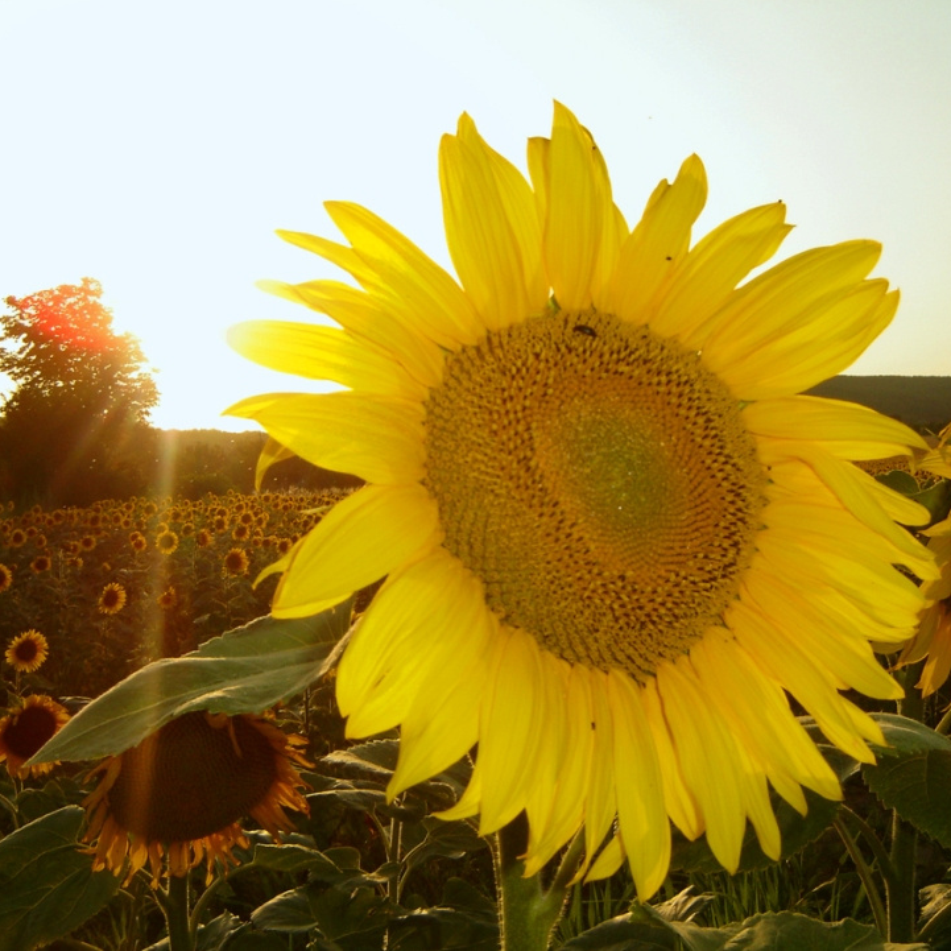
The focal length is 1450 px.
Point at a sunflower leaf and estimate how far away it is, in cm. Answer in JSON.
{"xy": [203, 685], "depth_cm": 50.4}
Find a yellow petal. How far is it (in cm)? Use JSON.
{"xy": [637, 788], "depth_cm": 57.5}
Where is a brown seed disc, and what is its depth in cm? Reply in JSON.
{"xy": [595, 487], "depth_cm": 60.4}
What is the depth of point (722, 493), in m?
0.632
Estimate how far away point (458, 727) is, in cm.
52.9
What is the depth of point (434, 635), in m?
0.535
